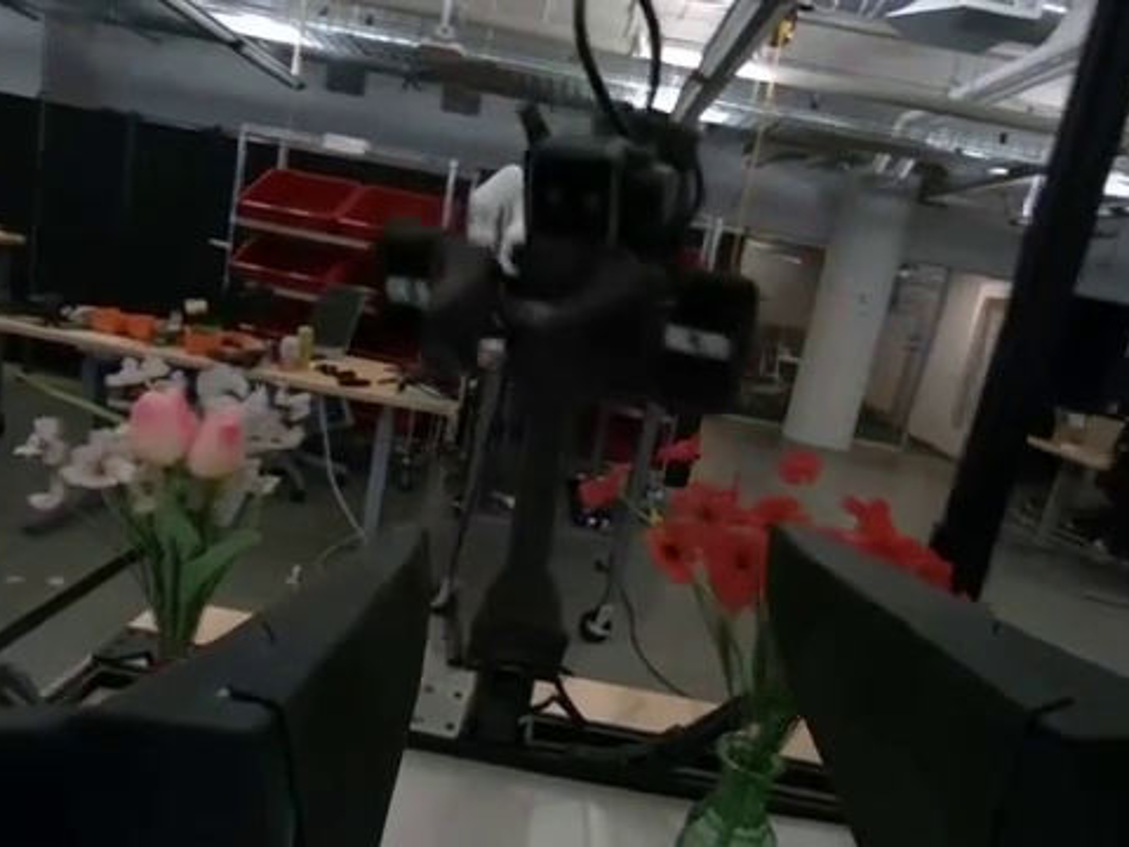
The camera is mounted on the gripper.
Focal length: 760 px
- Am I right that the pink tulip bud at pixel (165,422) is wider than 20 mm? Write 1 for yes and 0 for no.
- 1
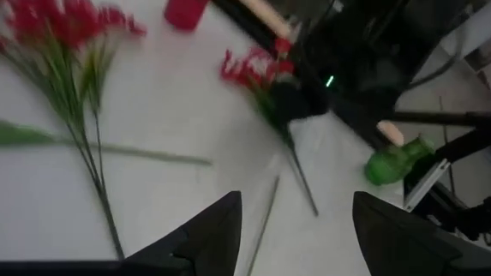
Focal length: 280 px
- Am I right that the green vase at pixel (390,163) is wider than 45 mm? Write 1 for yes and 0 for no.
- 1
